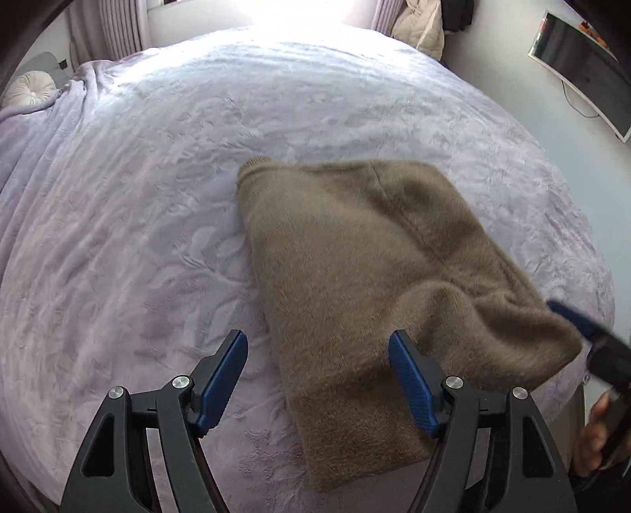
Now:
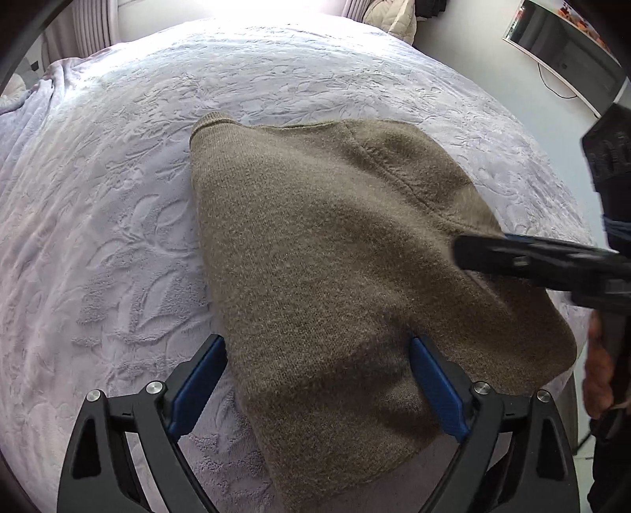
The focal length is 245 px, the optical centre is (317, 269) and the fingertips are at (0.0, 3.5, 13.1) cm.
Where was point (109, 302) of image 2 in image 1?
[174, 319]
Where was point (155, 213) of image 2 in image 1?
[214, 243]
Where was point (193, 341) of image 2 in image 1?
[254, 357]
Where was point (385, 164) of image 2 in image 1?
[403, 210]
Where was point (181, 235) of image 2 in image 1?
[241, 267]
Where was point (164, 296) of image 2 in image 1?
[228, 319]
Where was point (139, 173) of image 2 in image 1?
[193, 200]
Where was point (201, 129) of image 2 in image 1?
[245, 178]
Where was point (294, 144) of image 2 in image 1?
[326, 187]
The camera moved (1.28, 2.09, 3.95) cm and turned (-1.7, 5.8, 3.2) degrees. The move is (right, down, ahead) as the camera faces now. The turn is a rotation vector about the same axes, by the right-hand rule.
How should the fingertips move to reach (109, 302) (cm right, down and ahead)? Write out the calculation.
Match in image 1: (174, 319)
Lens distortion: too large to triangulate
Estimated depth ~ 12.5 cm
Right of the camera ~ -14.7 cm
Down from the camera ~ 2.3 cm
Offset = (right, down, depth) - fingertips = (-14.7, 2.3, 12.5) - (0.0, 3.5, 13.1) = (-14.7, -1.2, -0.6) cm
Between the fingers? no
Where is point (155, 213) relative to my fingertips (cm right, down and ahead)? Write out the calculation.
Match in image 1: (214, 243)
Lens distortion: too large to triangulate
Estimated depth ~ 16.4 cm
Right of the camera ~ -13.3 cm
Down from the camera ~ -4.6 cm
Offset = (right, down, depth) - fingertips = (-13.3, -4.6, 16.4) - (0.0, 3.5, 13.1) = (-13.3, -8.1, 3.3) cm
Between the fingers? no
